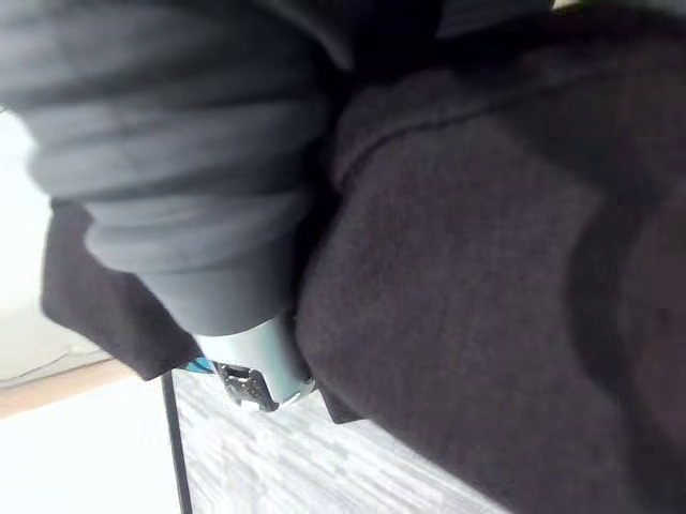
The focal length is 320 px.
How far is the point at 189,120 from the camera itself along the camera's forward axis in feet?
0.131

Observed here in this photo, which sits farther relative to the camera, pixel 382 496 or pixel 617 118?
pixel 382 496

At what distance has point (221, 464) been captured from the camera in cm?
153.1

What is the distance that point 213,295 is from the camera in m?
0.053

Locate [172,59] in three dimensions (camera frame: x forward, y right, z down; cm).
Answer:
(3.6, -1.8, -2.3)

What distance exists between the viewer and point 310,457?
3.544 ft

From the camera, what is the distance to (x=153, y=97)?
0.124ft

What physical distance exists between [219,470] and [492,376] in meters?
1.879

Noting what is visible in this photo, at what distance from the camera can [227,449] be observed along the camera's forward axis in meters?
1.459

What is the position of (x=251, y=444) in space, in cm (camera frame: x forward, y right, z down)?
(130.9, -33.6, 70.9)

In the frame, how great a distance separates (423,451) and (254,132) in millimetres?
53

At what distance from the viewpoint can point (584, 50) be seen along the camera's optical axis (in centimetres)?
4.2

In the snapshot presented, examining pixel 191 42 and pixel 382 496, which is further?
pixel 382 496

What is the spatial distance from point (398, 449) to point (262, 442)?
0.626m

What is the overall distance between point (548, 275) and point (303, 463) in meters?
1.261

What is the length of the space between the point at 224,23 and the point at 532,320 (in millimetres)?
52

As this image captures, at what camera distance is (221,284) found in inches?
2.04

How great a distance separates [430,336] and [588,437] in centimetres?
2.1

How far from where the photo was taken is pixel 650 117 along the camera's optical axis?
0.125ft

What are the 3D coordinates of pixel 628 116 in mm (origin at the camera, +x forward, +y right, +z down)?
(39, 36, -19)

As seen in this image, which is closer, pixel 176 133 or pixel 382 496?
pixel 176 133
